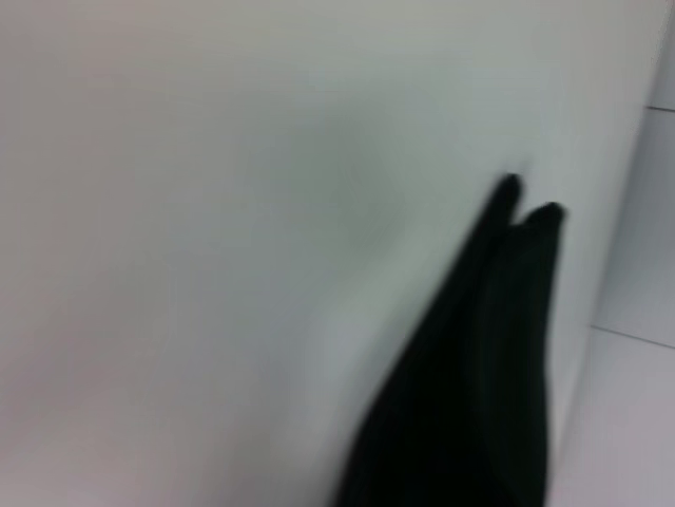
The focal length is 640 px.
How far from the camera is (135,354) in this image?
0.095m

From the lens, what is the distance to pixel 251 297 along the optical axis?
12.1 cm

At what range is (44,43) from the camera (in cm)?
7.3

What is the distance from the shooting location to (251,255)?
0.117 meters

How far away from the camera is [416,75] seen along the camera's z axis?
0.168 meters

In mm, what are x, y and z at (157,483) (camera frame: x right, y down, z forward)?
(-29, 38, 109)

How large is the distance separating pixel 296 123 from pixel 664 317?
995 mm

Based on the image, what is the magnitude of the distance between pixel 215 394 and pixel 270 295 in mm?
22

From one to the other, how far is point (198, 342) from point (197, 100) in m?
0.040

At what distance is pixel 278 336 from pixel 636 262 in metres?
0.946

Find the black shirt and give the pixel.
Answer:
(475, 370)

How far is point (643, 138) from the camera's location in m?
0.887

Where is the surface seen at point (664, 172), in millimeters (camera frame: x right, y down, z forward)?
(460, -116, 892)

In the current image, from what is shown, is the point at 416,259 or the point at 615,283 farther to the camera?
the point at 615,283

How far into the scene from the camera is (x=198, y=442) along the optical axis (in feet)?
0.384

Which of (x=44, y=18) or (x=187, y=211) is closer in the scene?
(x=44, y=18)

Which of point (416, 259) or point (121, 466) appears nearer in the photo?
point (121, 466)

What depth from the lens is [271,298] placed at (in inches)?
5.02
